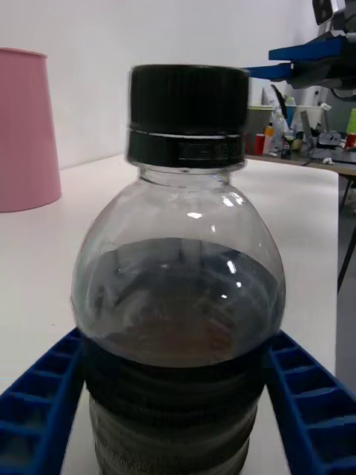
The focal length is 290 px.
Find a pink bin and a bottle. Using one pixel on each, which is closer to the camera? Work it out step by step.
Pink bin: at (29, 164), depth ≈ 44.8 cm
Bottle: at (176, 306), depth ≈ 7.0 cm
Compare the depths: 7.0 < 44.8
Closer to the camera: bottle
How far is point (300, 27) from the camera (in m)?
2.591
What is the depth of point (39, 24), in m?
0.566
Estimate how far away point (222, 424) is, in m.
0.087
